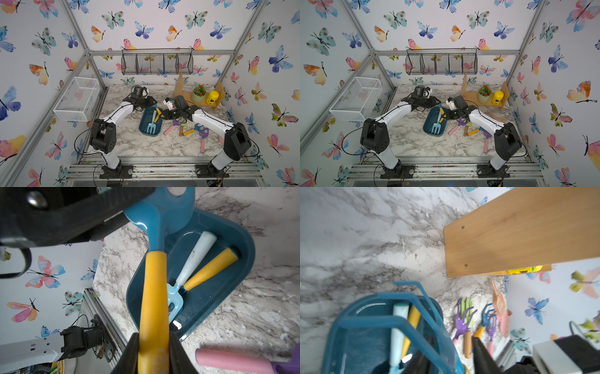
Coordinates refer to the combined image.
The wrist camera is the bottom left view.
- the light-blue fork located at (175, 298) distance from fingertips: 6 inches.
